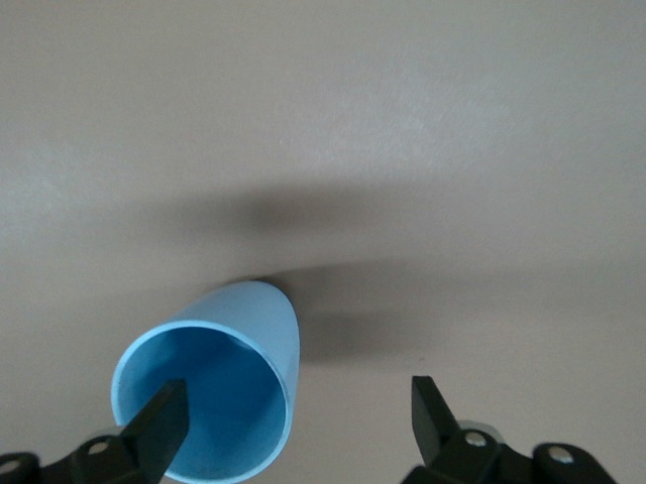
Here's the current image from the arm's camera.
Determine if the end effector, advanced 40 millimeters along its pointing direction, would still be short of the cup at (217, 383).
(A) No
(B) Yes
B

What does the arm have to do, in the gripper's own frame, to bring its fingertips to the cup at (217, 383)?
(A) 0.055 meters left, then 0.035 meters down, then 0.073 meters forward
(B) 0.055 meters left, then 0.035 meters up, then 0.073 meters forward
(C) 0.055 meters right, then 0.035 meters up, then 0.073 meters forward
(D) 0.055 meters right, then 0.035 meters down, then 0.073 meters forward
A

